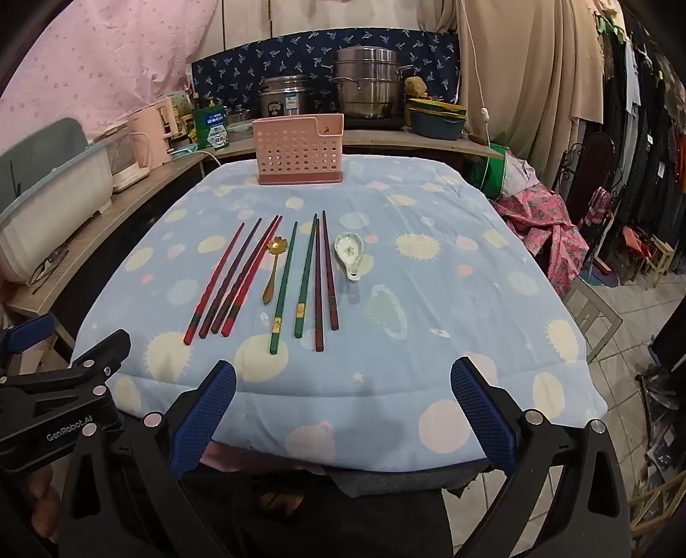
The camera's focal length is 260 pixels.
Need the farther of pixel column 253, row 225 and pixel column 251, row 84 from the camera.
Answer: My answer is pixel column 251, row 84.
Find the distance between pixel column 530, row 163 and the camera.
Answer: Somewhere near 42.0 in.
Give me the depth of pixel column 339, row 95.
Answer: Estimated at 34.3 in.
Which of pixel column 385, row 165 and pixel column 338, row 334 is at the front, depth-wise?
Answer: Pixel column 338, row 334 is nearer.
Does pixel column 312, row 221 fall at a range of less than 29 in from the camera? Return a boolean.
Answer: true
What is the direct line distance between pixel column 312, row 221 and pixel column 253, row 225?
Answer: About 3.8 in, straight-line.
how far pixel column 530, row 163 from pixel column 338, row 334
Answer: Estimated: 58.7 in.
